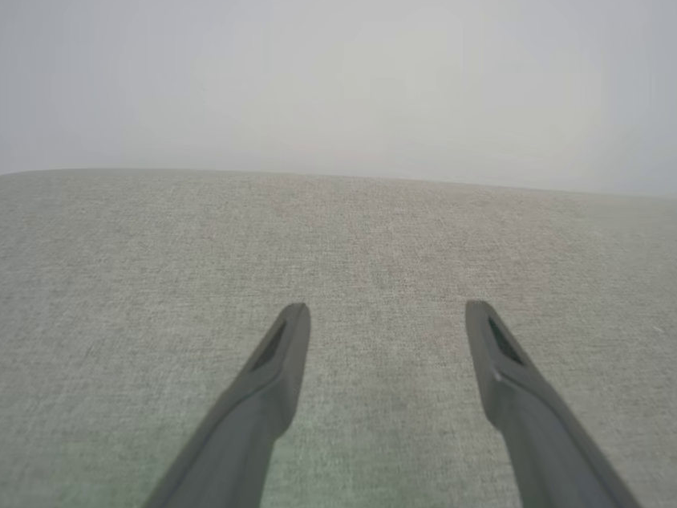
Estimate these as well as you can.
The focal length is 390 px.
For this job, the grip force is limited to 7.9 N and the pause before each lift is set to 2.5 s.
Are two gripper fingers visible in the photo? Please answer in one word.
Yes
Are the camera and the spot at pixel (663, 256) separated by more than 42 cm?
No
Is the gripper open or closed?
The gripper is open.
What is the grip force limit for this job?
The grip force limit is 7.9 N.
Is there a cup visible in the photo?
No, there is not.
